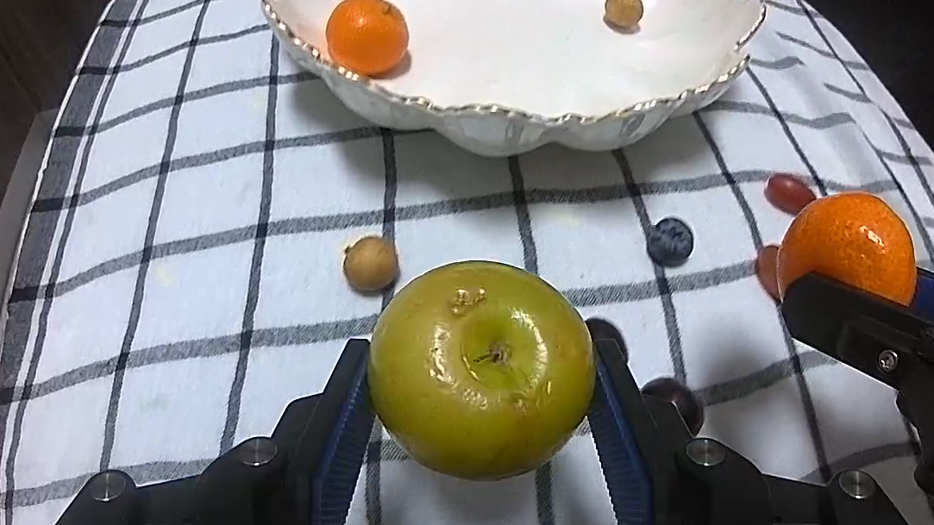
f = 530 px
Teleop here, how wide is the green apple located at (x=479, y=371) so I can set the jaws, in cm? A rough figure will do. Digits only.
4

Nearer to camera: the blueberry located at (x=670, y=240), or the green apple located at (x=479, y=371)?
green apple

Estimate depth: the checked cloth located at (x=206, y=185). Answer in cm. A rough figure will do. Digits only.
24

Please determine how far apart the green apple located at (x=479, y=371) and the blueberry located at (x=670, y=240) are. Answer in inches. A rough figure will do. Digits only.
6

